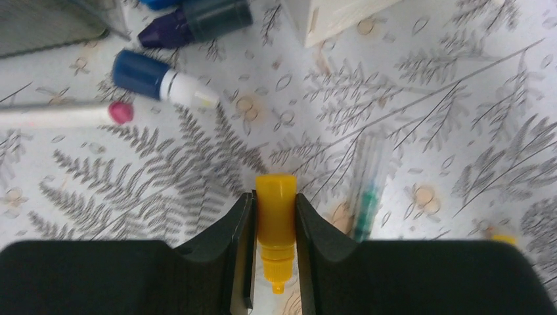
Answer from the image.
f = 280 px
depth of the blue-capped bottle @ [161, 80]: 13.7 centimetres
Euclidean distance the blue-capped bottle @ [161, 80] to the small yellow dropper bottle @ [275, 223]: 8.9 centimetres
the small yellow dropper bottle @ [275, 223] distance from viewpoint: 13.1 centimetres
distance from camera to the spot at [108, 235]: 15.7 centimetres
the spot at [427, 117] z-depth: 15.2 centimetres
